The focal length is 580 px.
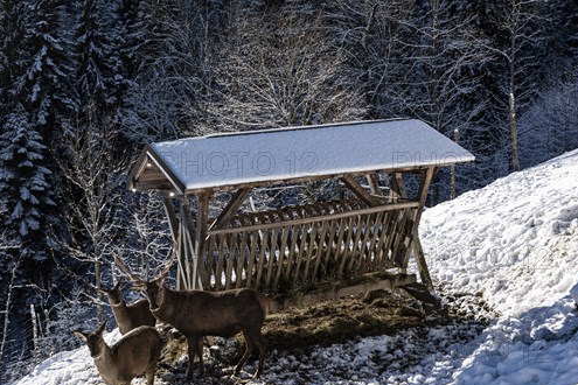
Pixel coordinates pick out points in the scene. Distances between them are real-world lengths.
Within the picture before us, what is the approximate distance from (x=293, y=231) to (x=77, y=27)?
3011 centimetres

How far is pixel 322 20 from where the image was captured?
29.4 metres

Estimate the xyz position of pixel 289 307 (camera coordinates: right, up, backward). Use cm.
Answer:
(0, -177, -895)

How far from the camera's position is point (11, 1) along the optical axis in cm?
3191

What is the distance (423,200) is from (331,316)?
8.18 ft

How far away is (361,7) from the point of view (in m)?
27.9

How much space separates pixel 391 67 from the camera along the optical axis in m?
29.1

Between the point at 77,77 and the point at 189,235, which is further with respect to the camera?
the point at 77,77

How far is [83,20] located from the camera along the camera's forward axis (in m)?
34.1

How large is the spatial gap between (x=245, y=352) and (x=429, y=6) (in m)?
29.9

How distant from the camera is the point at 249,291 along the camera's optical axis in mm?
7871

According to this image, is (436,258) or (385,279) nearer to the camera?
(385,279)

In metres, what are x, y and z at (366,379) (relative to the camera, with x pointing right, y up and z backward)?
(1.00, -2.43, -7.59)

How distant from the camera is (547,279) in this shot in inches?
345

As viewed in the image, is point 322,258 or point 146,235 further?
point 146,235

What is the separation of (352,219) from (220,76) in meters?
17.9

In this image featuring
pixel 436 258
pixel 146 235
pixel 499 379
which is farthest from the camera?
pixel 146 235

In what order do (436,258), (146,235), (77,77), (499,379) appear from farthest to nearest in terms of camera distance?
(77,77) > (146,235) > (436,258) > (499,379)

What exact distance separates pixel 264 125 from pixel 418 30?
11645 millimetres

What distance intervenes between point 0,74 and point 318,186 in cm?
1870

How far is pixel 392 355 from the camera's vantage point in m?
8.22

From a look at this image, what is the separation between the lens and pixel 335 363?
8.01 metres

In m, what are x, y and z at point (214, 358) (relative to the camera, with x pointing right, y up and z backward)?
(-1.07, -2.38, -8.28)
